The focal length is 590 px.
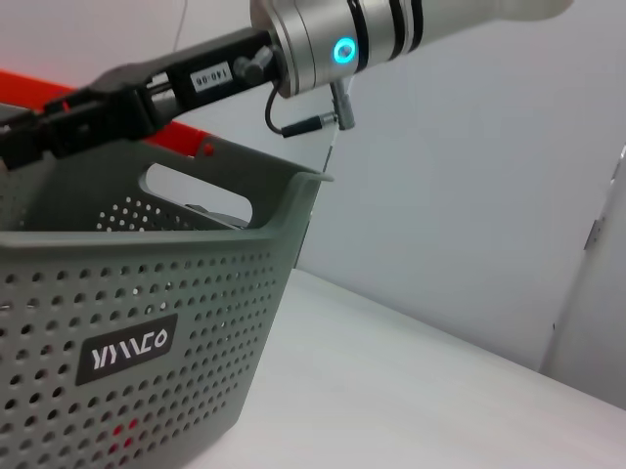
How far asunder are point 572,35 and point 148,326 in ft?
2.51

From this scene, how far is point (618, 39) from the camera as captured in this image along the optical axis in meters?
0.80

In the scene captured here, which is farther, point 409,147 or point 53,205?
point 409,147

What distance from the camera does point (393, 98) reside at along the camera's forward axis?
0.91m

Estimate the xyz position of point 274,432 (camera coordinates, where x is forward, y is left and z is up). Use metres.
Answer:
(0.447, 0.025, -0.145)

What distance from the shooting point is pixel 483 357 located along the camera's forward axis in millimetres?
806

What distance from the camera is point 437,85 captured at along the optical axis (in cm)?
88.7

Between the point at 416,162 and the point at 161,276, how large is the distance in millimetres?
683

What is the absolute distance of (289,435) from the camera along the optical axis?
448mm

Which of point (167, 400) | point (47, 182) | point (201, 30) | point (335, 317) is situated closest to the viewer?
point (167, 400)

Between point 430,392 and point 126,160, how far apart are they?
1.243ft

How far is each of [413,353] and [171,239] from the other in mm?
526

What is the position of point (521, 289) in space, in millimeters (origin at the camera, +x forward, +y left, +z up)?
(855, -306, -73)

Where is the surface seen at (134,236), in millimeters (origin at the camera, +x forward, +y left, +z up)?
(242, 70, 1)

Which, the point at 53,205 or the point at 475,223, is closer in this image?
the point at 53,205

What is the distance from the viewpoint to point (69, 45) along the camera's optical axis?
49.4cm

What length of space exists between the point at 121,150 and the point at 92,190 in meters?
0.04

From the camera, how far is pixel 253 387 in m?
0.51

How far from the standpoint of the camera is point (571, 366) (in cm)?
83.6

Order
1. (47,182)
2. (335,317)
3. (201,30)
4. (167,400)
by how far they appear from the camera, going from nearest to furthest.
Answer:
(167,400), (47,182), (201,30), (335,317)

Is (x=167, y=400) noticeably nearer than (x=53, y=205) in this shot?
Yes

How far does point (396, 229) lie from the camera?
3.007ft

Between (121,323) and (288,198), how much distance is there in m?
0.13
